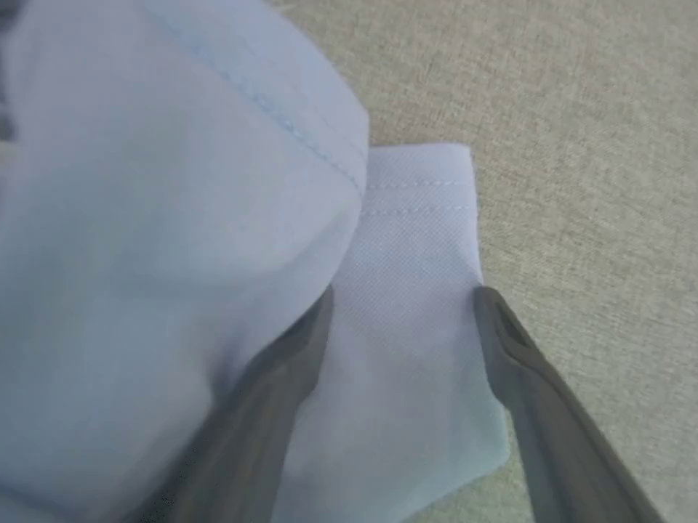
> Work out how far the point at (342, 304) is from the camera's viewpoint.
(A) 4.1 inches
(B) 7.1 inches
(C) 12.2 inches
A
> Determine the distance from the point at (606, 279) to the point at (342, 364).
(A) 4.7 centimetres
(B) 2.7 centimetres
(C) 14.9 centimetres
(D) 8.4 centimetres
D
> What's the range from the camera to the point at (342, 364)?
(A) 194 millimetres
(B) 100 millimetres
B
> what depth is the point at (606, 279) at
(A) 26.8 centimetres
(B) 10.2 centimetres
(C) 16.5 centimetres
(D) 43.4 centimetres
B
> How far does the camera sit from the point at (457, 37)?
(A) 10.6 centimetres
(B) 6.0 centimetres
A
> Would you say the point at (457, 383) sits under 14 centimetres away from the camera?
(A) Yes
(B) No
A
